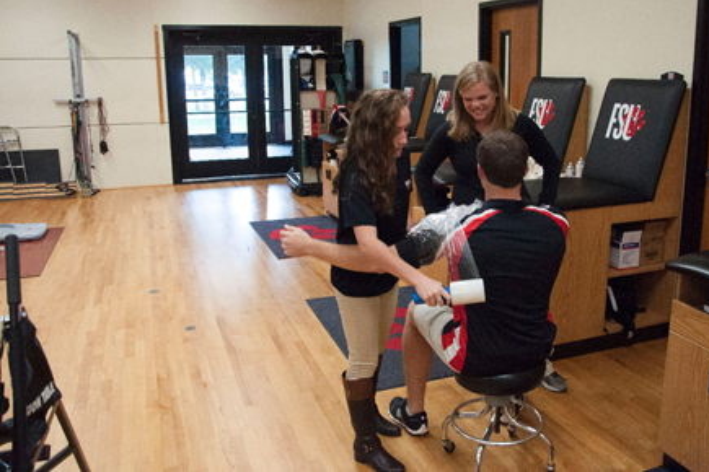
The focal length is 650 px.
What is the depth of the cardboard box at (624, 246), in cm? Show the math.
Edge pixels: (627, 223), (623, 269)
True size ≈ 24.4 cm
Size in pixels = √((627 − 623)² + (269 − 223)²) = 46 px
Distance from the camera = focal length × true size / size in pixels = 650 × 24.4 / 46 = 344.8 cm
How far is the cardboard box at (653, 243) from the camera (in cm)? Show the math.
Edge pixels: (655, 220), (650, 264)
True size ≈ 24.1 cm
Size in pixels = √((655 − 650)² + (264 − 220)²) = 44 px
Distance from the camera = focal length × true size / size in pixels = 650 × 24.1 / 44 = 356.0 cm
